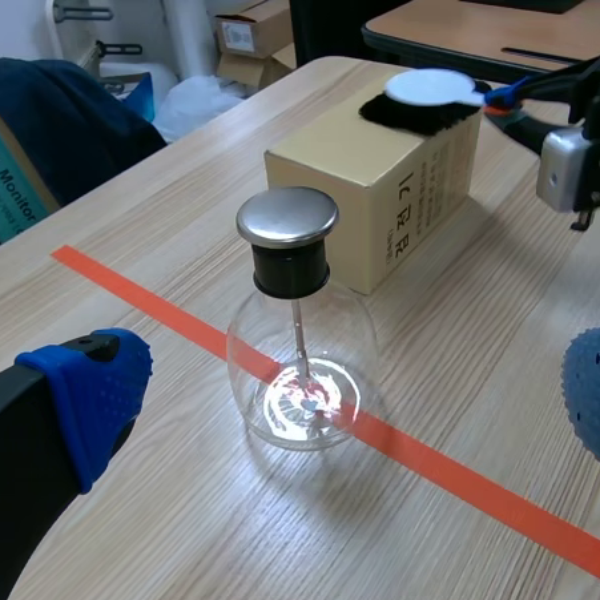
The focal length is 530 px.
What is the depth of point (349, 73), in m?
0.73
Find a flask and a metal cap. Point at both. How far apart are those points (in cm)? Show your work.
Flask: at (302, 345), depth ≈ 27.9 cm
Metal cap: at (281, 218), depth ≈ 24.5 cm
Offset across the image ≈ 6.1 cm
Depth offset = 27.9 − 24.5 = 3.4 cm
Distance = √(offset across the image² + depth offset²) = √(6.1² + 3.4²) = 7.0 cm
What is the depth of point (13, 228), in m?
0.58
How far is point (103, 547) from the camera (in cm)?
30.2
